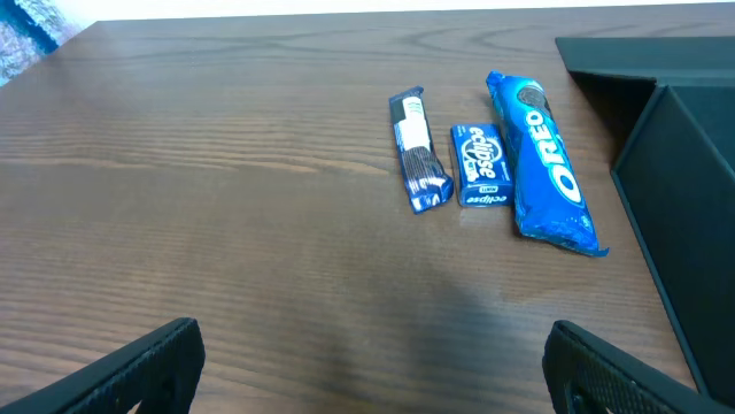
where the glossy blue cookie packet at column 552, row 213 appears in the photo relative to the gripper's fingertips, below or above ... above
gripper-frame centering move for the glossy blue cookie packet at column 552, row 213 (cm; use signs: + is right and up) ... (11.5, -3.4)
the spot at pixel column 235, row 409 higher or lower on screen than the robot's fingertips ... lower
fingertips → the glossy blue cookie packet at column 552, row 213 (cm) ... 18.2
